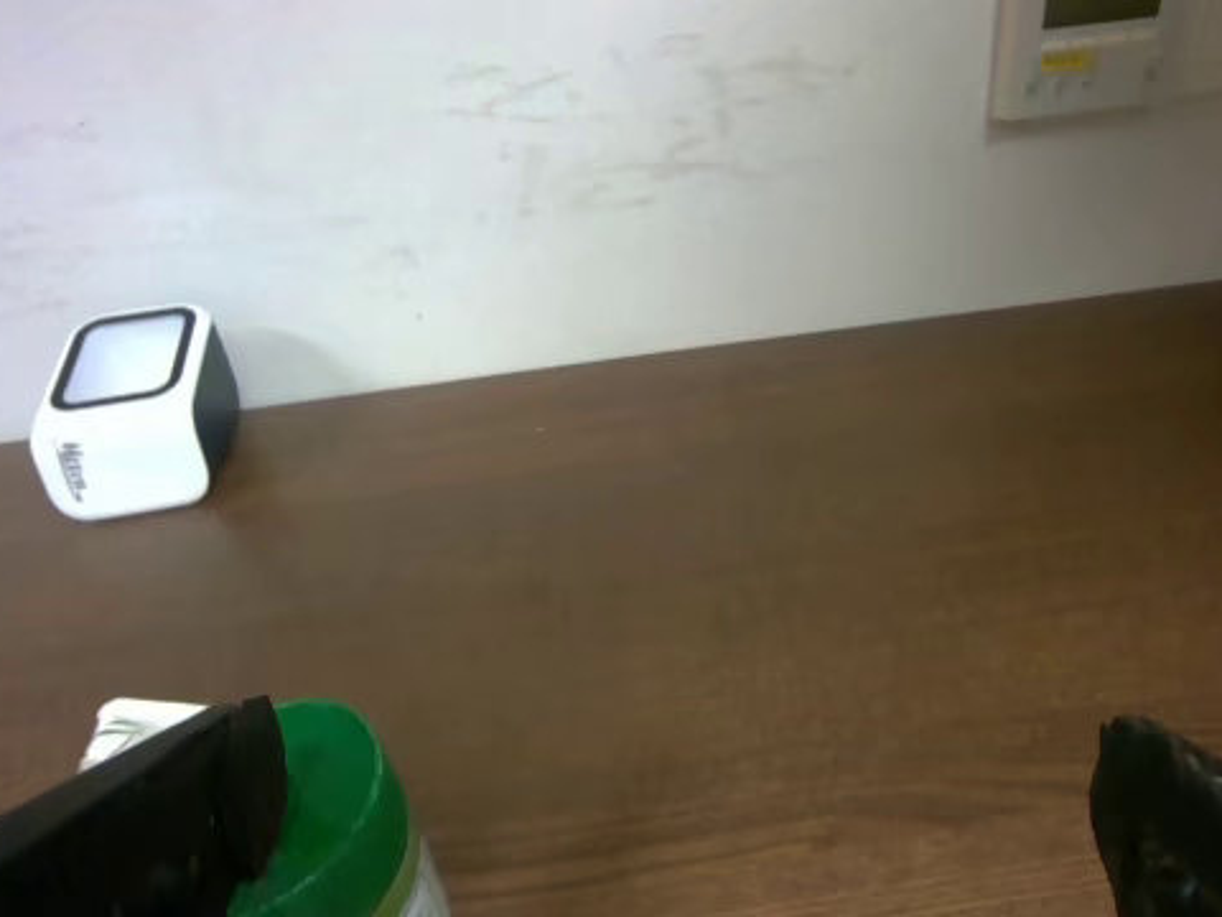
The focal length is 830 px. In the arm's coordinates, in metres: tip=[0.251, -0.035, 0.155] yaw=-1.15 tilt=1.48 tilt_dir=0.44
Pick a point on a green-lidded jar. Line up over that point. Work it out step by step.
Green-lidded jar: pixel (350, 869)
Going straight down, the gripper lands: below the image
Offset right in the image: about -0.084 m
Offset up in the image: about 0.051 m
Image right, in the arm's axes = (cos(yaw), sin(yaw)) = (cos(-1.15), sin(-1.15)) = (0.408, -0.913)
Image up, in the arm's axes = (-sin(yaw), cos(yaw)) = (0.913, 0.408)
Move = offset right * image right + offset up * image up = -0.084 * (0.408, -0.913) + 0.051 * (0.913, 0.408) = (0.012, 0.098) m
New position = tip + move = (0.251, -0.035) + (0.012, 0.098) = (0.263, 0.063) m
Length of the move = sqrt(0.012^2 + 0.098^2) = 0.099 m
Already lined up (within 0.02 m)? 0.099 >= 0.02, so no
